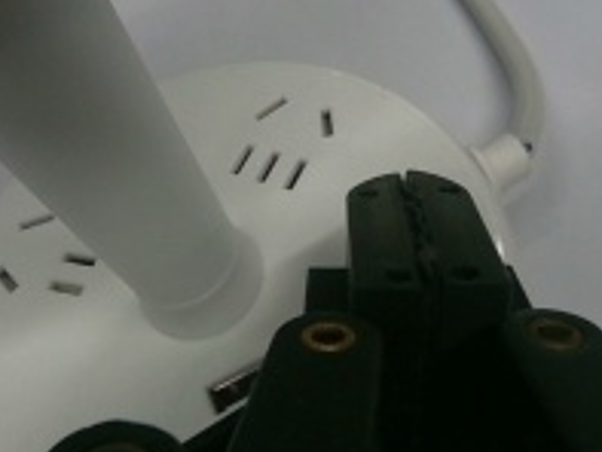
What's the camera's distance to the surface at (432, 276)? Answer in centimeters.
around 8.0 cm
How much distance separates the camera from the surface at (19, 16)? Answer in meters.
around 0.068 m
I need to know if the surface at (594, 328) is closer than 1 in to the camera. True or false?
false
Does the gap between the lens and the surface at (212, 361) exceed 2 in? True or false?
true
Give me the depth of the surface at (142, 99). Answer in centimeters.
around 8.7 cm
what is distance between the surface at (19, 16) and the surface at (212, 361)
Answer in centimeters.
around 7.1 cm
